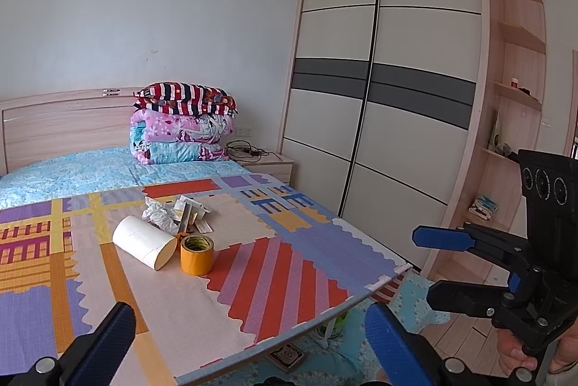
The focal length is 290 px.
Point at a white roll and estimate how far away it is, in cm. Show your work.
Location: (143, 242)
Edges: (134, 258), (153, 225)
Span in pixels = sqrt((153 - 134)^2 + (258 - 225)^2) = 38 px
True span: about 5.5 cm
Depth = focal length * true span / span in pixels = 290 * 5.5 / 38 = 42.0 cm
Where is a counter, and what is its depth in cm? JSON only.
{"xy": [26, 327], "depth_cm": 24.3}
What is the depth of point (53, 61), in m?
1.32
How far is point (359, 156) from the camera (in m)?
1.96
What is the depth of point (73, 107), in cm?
155.0
